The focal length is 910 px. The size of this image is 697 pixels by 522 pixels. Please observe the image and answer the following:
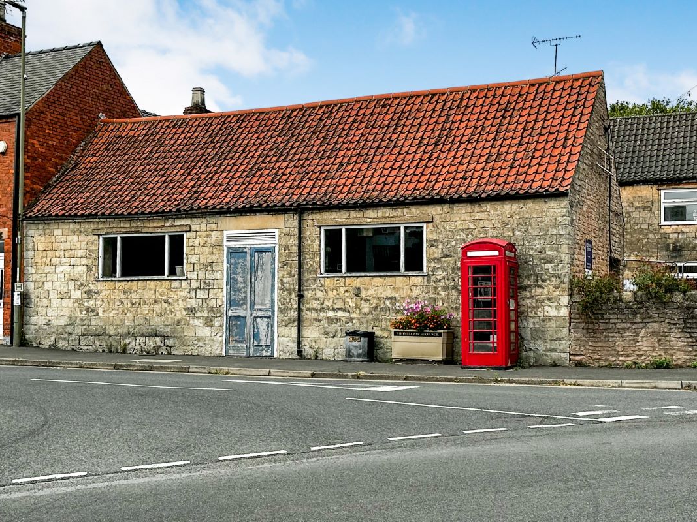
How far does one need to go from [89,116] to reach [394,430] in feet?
68.5

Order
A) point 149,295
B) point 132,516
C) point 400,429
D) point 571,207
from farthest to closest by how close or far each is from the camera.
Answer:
point 149,295, point 571,207, point 400,429, point 132,516

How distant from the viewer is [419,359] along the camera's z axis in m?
20.0

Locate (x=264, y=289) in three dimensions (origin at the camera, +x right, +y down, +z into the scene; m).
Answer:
(-2.05, 0.69, 22.14)

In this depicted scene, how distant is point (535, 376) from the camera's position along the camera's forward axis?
16.8 meters

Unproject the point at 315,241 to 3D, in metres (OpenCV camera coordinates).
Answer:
(-0.79, -0.47, 21.67)

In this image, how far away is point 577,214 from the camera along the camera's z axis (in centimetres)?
2035

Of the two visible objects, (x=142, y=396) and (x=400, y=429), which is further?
(x=142, y=396)

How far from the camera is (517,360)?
19.2 m

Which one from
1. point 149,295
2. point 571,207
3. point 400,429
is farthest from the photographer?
point 149,295

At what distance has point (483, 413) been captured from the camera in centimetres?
1155

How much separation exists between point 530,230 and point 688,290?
3411 millimetres

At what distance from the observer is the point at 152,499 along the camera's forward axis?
699cm

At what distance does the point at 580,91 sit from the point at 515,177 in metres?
3.51

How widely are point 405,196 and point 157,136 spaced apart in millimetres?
9474

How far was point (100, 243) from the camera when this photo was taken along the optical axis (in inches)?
938

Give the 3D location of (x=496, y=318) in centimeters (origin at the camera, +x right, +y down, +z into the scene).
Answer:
(298, 117, 1842)

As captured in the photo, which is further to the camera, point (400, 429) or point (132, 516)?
point (400, 429)

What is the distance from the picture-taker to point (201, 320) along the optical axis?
22.6 metres

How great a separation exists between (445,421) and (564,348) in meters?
8.88

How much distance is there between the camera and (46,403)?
40.6 ft

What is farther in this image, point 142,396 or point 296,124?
point 296,124

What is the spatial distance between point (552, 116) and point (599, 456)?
14.3m
